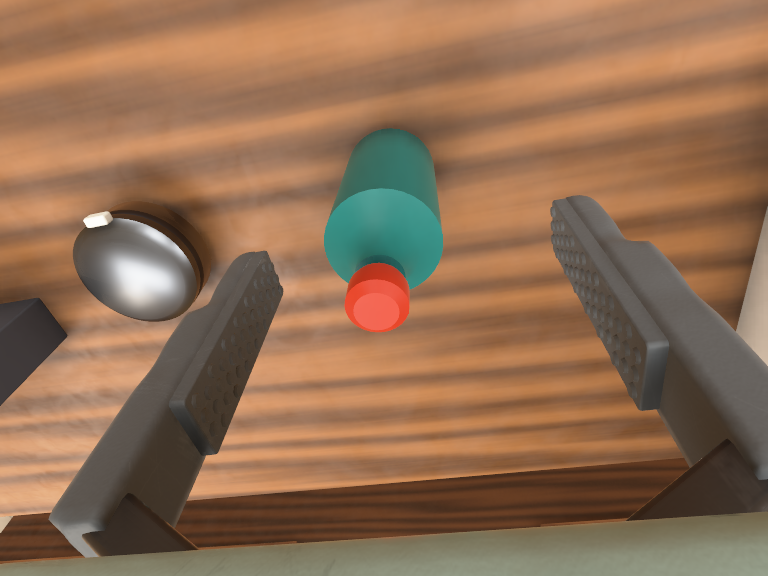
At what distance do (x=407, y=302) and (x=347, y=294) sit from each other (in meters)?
0.03

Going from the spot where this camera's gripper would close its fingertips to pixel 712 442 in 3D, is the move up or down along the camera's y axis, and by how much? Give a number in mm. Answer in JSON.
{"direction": "down", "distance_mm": 33}

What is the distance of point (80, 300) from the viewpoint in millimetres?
449

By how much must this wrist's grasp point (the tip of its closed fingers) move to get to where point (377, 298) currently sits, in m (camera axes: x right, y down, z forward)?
(-0.010, 0.016, 0.071)

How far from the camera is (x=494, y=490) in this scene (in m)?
1.59

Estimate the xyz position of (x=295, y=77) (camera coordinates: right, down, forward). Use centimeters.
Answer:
(-6.3, -15.0, 32.8)

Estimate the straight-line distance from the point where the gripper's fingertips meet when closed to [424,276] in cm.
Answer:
13.6

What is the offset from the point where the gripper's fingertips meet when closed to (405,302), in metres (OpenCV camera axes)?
(0.003, 0.018, 0.075)

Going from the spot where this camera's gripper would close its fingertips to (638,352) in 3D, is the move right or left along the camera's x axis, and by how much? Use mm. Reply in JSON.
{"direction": "right", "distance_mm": 36}

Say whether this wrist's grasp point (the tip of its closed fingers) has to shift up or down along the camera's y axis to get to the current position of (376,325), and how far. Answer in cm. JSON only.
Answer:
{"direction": "down", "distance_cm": 2.9}

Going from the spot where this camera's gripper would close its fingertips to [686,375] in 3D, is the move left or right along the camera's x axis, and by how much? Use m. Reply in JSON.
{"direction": "right", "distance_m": 0.038}

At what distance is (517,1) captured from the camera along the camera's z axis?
29.7 cm

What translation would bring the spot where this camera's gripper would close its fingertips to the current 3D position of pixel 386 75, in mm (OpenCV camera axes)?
(-5, -138, 191)

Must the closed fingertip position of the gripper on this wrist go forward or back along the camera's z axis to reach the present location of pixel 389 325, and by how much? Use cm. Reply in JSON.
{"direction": "forward", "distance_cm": 7.9}

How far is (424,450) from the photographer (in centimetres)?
54.9

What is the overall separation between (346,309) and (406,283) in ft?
0.10

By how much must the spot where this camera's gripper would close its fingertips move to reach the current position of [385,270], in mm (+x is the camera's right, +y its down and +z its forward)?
(-6, 3, 77)

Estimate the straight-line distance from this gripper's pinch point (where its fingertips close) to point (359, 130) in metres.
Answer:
0.24

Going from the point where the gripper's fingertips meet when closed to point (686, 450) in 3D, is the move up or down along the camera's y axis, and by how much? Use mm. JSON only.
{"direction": "down", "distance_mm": 37}

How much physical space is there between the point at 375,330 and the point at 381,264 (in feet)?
0.10
